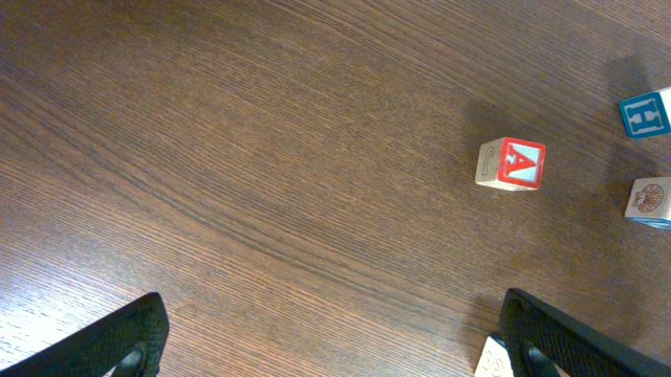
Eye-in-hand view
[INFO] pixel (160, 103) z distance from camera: 9 inches
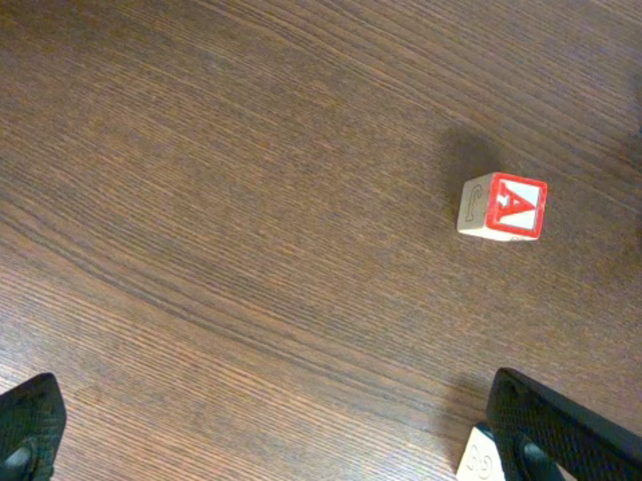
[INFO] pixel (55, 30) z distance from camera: 9 inches
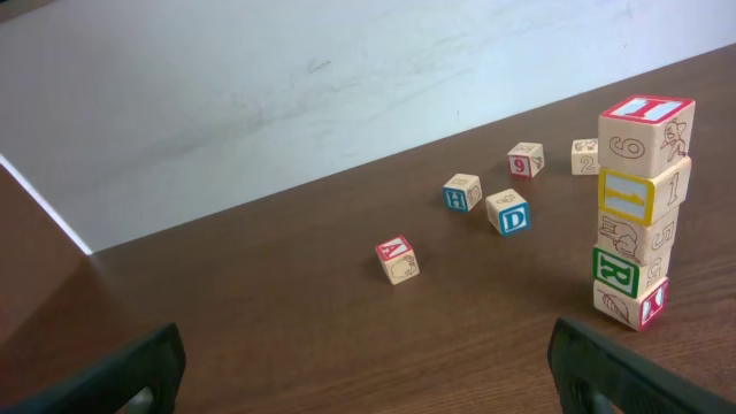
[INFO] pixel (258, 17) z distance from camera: 20 inches
